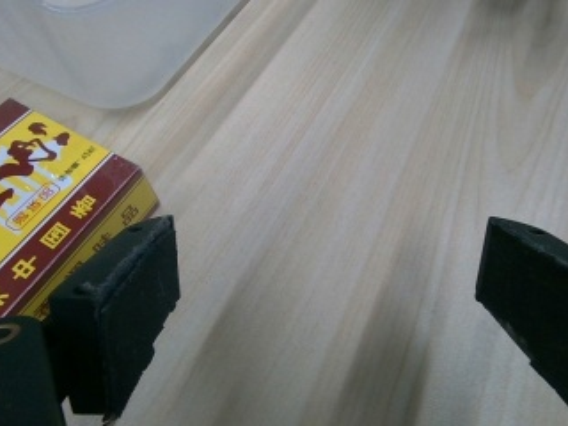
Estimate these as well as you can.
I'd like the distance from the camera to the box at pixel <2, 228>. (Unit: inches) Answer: About 4.4 in from the camera.
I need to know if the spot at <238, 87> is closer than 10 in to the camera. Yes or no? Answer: yes
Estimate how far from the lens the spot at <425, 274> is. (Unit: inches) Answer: Looks like 5.1 in.
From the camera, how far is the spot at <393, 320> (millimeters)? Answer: The depth is 123 mm.
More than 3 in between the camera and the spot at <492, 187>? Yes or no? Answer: yes
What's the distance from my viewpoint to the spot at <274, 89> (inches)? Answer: I'd say 6.7 in.
